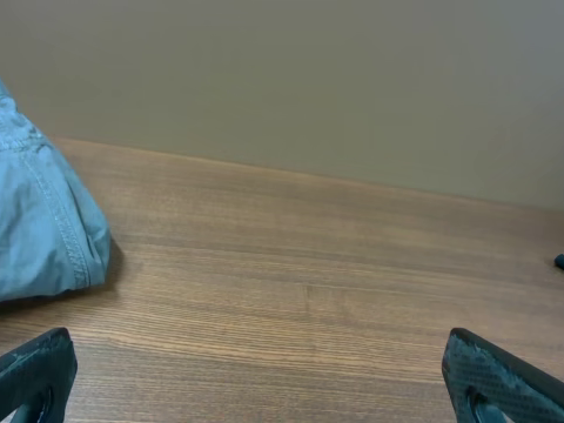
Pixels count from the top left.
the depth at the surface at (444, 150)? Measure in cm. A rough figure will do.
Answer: 62 cm
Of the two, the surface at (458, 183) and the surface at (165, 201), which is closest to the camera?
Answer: the surface at (165, 201)
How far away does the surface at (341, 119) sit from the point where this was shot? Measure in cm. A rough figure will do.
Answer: 58 cm
